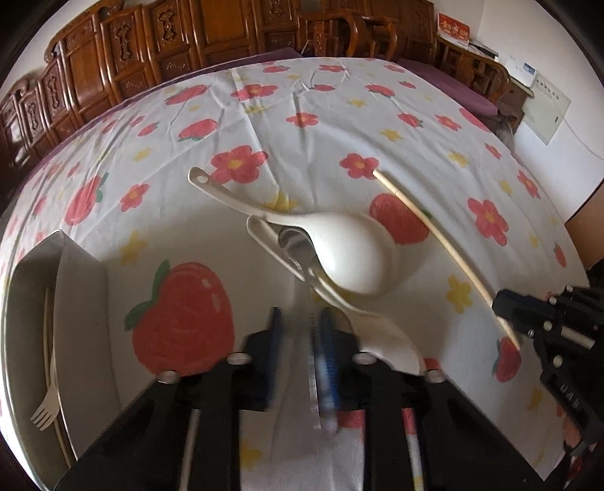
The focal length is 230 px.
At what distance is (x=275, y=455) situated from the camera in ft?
0.301

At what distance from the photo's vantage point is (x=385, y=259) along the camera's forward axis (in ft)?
0.406

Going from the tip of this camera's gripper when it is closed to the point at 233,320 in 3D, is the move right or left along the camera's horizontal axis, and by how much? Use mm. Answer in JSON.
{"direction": "left", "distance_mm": 39}

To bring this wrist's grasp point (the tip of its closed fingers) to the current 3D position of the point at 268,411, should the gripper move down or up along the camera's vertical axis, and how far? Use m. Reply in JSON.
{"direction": "down", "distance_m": 0.048}

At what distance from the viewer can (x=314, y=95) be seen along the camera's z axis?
258mm

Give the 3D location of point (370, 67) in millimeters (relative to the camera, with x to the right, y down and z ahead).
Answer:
(145, -397, 351)

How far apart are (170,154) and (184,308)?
0.573 feet

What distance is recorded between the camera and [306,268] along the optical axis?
0.467 feet

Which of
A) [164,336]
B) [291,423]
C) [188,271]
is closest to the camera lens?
[291,423]

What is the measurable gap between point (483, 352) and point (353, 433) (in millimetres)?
103

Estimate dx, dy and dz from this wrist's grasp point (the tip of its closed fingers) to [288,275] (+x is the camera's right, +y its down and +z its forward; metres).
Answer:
(-0.008, -0.023, 0.011)

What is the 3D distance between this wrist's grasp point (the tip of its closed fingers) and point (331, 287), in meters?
0.025

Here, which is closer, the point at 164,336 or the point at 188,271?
the point at 164,336

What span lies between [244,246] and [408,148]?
19.2cm

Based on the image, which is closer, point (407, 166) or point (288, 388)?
point (288, 388)

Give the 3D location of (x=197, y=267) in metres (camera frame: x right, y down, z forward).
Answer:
(-0.069, 0.007, 0.144)

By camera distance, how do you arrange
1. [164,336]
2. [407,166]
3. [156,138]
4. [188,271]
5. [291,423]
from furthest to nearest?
[156,138] → [407,166] → [188,271] → [164,336] → [291,423]

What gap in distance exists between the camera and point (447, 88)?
55.6 cm

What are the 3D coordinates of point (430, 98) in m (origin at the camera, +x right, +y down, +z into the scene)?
(0.225, -0.278, 0.289)

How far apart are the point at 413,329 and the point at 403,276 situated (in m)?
0.035

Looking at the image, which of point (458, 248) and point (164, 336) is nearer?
point (164, 336)

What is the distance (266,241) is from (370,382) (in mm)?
110

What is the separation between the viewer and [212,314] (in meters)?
0.130

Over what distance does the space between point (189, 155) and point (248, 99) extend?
13.2 cm

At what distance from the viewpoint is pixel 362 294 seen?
13.1 centimetres

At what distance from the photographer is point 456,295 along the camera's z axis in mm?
133

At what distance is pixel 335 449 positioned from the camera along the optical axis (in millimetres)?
93
